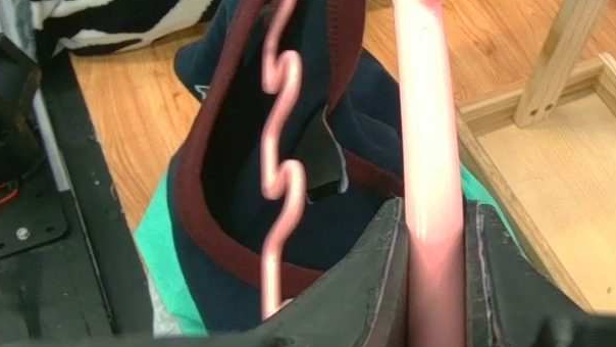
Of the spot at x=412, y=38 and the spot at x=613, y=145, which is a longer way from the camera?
the spot at x=613, y=145
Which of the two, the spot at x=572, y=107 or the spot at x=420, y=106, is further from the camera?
the spot at x=572, y=107
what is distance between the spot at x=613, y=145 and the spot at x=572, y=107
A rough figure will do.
about 67 millimetres
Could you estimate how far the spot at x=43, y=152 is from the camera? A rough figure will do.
about 710 millimetres
